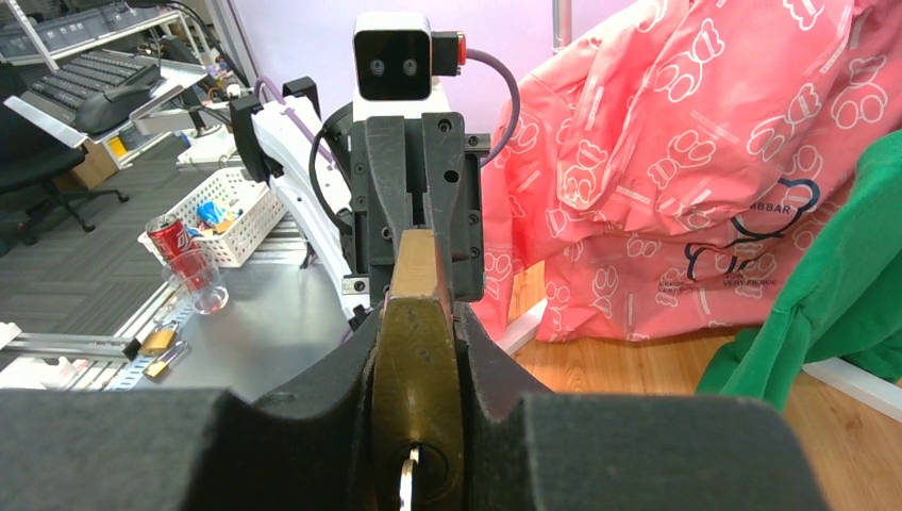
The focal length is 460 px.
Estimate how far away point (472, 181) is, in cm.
25.9
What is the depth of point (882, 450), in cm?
47.4
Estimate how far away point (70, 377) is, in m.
0.731
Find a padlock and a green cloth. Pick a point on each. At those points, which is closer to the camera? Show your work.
Padlock: pixel (157, 341), depth ~ 75.1 cm
Green cloth: pixel (837, 279), depth ~ 26.4 cm
Compare the depths: 26.4 < 75.1
Closer: green cloth
